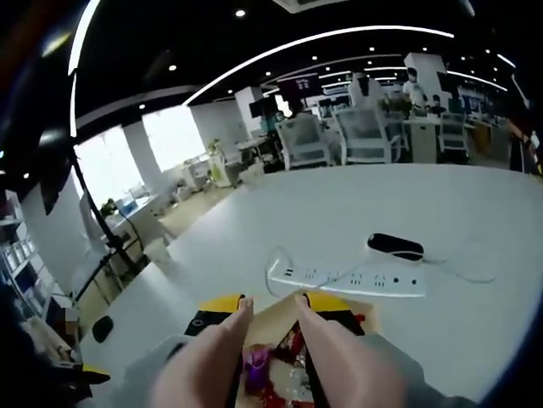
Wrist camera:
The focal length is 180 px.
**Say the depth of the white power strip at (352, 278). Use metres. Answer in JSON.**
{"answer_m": 0.27}

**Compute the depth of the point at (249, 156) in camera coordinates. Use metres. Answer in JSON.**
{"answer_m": 3.60}

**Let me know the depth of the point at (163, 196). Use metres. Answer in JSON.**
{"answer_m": 4.09}

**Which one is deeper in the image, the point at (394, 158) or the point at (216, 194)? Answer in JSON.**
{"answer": "point at (216, 194)"}

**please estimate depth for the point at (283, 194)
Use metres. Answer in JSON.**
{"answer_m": 0.67}

